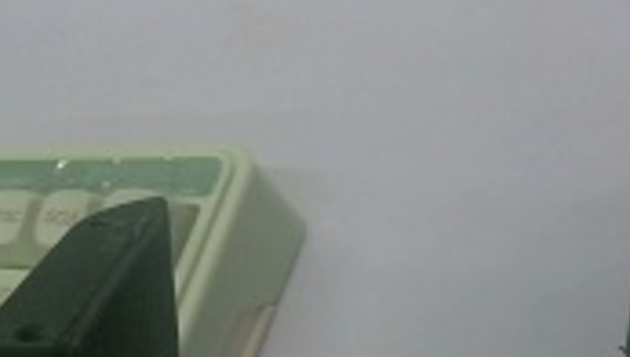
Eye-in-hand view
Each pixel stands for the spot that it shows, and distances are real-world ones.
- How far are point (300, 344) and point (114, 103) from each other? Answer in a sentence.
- The distance separating point (300, 344) and point (114, 103) is roughly 0.138 metres.
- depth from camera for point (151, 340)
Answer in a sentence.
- Point (151, 340) is at a depth of 0.092 metres.
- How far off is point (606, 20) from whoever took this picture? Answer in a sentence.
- From where the picture was taken, point (606, 20) is about 0.233 metres away.
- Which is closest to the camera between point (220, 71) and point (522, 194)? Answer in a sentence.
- From the camera's viewpoint, the closer of point (220, 71) and point (522, 194) is point (522, 194).
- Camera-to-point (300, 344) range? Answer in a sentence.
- Point (300, 344) sits 0.192 metres from the camera.
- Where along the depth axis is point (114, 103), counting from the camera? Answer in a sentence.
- Point (114, 103) lies at roughly 0.291 metres from the camera.
